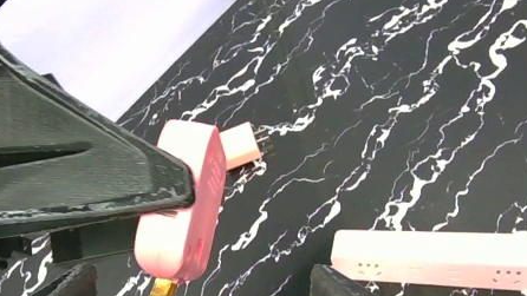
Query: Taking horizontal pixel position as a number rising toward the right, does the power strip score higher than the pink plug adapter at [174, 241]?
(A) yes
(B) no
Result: A
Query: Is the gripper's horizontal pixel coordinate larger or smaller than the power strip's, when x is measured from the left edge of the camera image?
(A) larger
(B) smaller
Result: B
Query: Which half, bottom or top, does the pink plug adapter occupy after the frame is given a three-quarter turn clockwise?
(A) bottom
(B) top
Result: A
